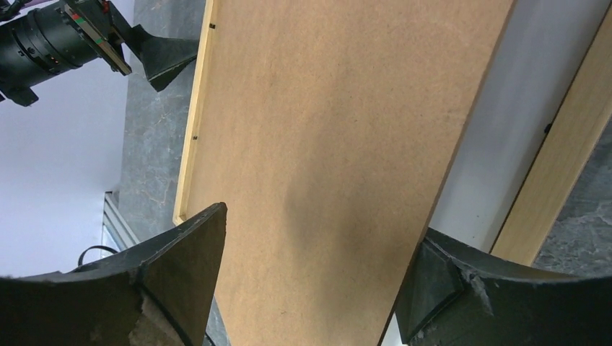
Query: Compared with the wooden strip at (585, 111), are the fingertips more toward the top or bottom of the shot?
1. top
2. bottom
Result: 2
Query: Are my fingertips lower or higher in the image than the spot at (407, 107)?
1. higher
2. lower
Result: 2
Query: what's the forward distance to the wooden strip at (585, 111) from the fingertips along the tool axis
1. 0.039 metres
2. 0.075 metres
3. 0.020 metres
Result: 3
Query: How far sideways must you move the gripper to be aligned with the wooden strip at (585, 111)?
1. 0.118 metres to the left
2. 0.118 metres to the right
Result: 2
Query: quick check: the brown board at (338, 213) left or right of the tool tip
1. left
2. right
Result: 2
